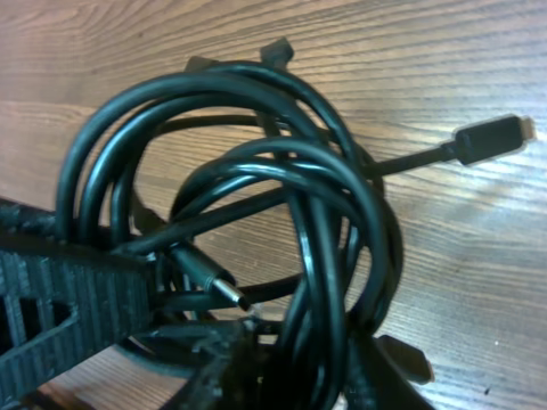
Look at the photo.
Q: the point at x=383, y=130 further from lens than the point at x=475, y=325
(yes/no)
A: Yes.
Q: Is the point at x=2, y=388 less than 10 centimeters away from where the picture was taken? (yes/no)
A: Yes.
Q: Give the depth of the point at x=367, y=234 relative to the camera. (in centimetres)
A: ~8.5 centimeters.
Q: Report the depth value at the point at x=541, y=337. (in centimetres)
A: ~22.0 centimeters.
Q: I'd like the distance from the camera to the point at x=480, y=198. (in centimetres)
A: ~24.2 centimeters.
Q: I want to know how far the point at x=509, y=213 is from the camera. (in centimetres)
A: ~23.2 centimeters.
